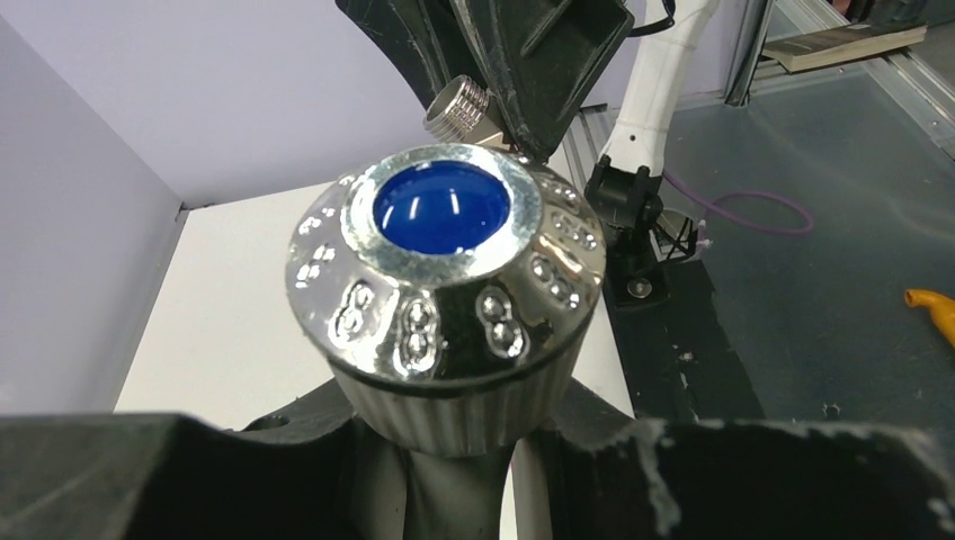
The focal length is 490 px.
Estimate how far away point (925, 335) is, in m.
0.53
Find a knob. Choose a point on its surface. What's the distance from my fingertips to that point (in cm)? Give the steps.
Where the fingertips would meet: pixel (468, 329), depth ≈ 14.9 cm
Knob: pixel (446, 264), depth ≈ 5.7 cm
Ahead = object depth − fingertip depth = 5.7 − 14.9 = -9.2 cm
Right of the fingertips ≈ 0.0 cm
Down from the fingertips ≈ -1.8 cm
Distance = √(ahead² + right² + down²) = √((-9.2)² + 0.0² + (-1.8)²) = 9.4 cm
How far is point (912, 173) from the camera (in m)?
0.66
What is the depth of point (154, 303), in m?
0.79
